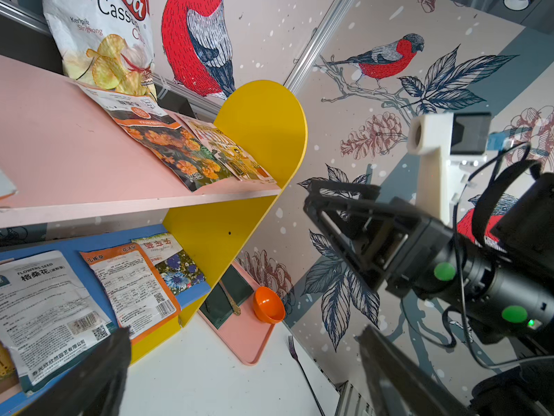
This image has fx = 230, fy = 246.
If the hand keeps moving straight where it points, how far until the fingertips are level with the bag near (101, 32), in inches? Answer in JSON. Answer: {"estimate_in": 12.0}
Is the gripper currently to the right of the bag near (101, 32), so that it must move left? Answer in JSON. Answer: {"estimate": true}
